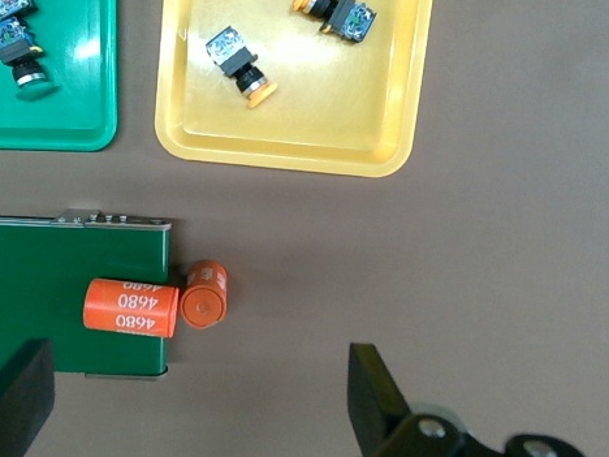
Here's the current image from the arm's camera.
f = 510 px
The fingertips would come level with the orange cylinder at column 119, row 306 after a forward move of 287 mm.
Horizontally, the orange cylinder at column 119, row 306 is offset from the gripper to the left.
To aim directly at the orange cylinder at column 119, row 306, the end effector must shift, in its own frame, down.
